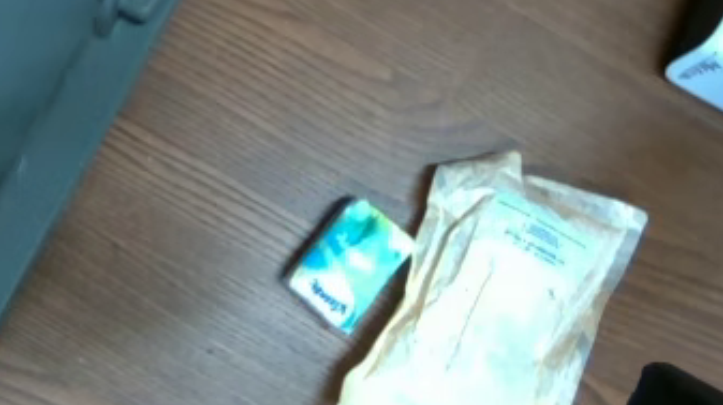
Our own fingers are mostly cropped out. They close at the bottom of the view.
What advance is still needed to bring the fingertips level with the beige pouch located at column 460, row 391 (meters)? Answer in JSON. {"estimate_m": 0.254}
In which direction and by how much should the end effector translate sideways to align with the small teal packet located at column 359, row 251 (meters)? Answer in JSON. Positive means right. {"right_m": 0.045}
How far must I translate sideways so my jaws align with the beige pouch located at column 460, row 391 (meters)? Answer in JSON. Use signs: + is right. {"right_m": 0.108}
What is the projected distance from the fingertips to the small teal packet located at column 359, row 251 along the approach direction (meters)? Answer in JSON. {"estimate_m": 0.296}
